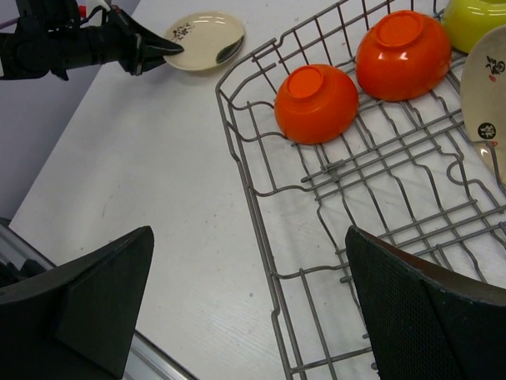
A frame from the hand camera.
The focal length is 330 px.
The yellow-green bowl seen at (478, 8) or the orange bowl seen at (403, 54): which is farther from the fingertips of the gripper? yellow-green bowl
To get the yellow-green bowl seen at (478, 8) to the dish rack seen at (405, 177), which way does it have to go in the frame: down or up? down
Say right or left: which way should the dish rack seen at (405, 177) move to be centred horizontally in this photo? left
